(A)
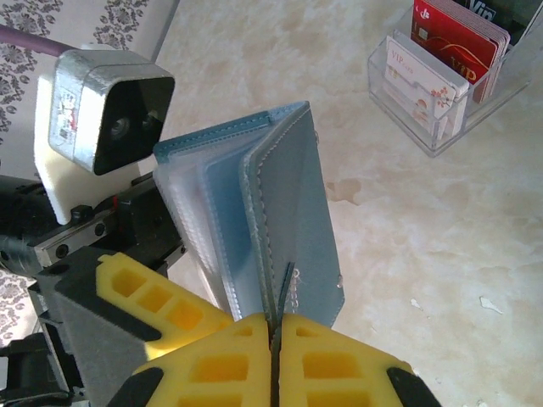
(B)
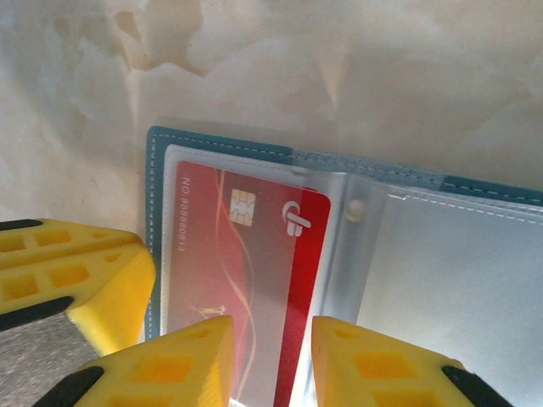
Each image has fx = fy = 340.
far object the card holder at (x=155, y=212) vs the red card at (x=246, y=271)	the card holder
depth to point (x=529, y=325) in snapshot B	8.0 cm
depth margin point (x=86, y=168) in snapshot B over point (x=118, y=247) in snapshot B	3.3 cm
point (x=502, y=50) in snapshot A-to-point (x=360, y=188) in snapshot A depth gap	10.5 cm
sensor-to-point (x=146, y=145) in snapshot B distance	13.3 cm
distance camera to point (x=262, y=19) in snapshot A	51.1 cm
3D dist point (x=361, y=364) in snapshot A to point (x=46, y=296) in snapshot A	10.7 cm
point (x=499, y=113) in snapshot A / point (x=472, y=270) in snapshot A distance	13.6 cm
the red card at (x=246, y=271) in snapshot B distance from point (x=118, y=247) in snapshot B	4.7 cm
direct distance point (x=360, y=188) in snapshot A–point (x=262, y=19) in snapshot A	33.7 cm
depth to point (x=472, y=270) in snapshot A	26.1 cm
